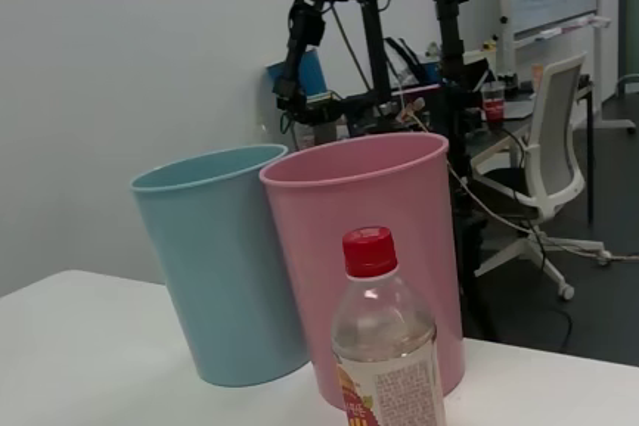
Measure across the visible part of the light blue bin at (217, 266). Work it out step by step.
Physical span ≈ 26.5 cm
Edge pixels: (206, 155), (250, 385)
Apparent span = √((250 - 206)² + (385 - 155)²) = 234 px
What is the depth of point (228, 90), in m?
2.002
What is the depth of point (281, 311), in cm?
59.2
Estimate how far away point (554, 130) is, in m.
2.302
